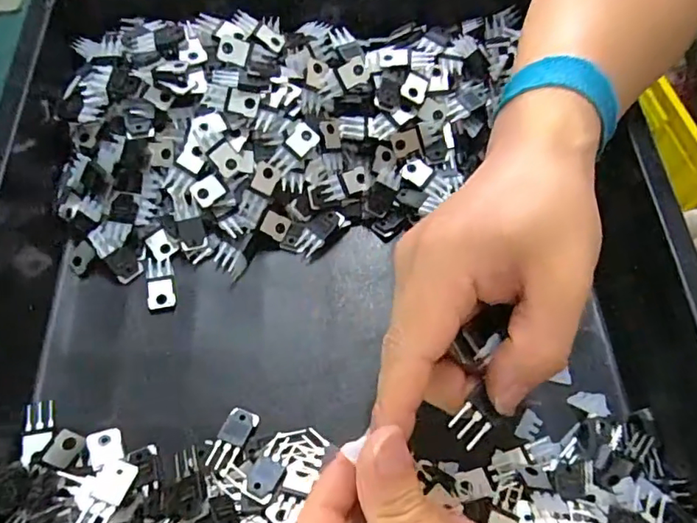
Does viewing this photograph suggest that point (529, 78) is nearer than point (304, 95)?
Yes

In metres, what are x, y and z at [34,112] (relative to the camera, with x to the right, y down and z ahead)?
(-0.195, -0.092, 0.336)

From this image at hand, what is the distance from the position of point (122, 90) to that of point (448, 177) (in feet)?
0.688

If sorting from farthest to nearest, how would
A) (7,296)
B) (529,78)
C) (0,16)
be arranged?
(0,16) → (7,296) → (529,78)

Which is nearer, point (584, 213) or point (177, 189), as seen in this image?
point (584, 213)

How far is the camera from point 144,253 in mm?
340

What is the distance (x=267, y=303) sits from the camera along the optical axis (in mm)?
331

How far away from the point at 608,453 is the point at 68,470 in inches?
10.86

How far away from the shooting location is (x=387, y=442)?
7.40 inches

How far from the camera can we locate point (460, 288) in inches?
7.81

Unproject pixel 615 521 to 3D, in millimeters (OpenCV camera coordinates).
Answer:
(126, 122, 256)

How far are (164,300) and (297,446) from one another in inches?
4.63

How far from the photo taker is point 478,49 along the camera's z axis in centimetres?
37.1

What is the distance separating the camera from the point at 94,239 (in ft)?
1.087

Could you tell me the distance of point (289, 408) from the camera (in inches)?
11.83

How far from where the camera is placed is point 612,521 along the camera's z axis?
0.841 feet

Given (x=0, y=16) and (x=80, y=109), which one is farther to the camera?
(x=0, y=16)

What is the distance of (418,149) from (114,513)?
0.265 m

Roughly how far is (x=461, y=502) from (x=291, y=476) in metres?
0.085

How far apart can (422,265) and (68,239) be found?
24.3 centimetres

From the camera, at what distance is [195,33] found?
1.099 feet

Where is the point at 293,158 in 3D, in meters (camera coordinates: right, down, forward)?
(-0.034, -0.064, 0.337)

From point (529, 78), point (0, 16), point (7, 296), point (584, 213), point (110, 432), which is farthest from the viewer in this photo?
point (0, 16)
